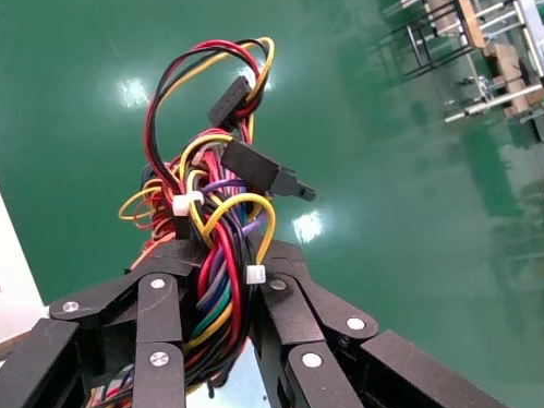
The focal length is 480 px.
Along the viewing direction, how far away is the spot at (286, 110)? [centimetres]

252.4 centimetres

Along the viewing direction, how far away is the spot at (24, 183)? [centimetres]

135.3 centimetres

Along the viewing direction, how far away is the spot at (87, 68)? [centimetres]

162.9 centimetres

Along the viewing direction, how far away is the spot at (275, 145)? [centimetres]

236.5 centimetres

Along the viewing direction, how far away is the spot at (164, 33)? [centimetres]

197.5 centimetres

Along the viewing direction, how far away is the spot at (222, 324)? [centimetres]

12.2 centimetres

